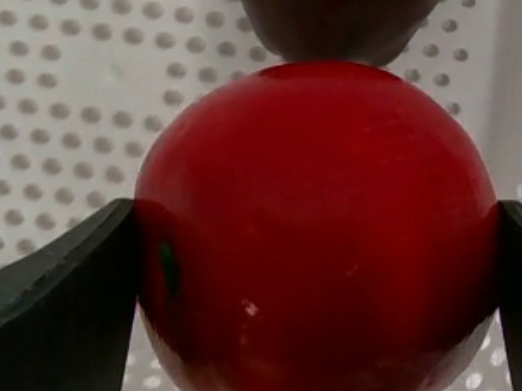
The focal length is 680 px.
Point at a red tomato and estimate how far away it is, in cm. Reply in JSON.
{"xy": [316, 204], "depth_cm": 11.1}
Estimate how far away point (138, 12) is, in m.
0.254
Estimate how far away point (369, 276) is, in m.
0.109
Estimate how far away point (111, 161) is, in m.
0.255
